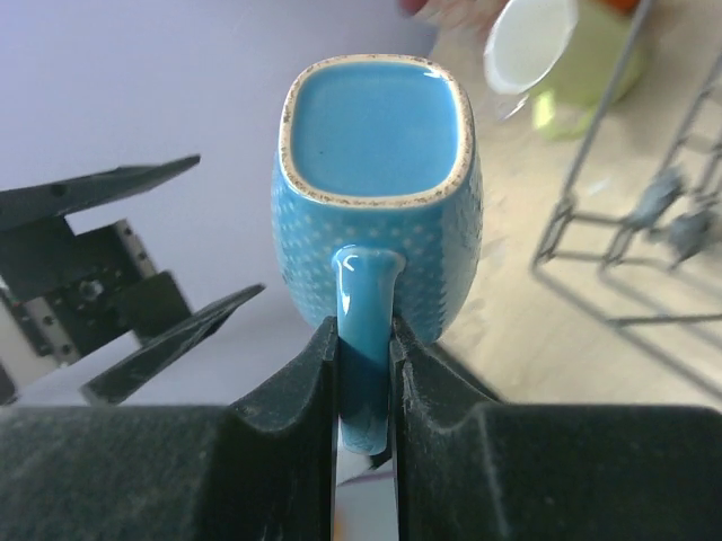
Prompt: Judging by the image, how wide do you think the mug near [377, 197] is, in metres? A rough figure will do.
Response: 0.07 metres.

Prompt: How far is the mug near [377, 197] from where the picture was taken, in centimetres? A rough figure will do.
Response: 11 centimetres.

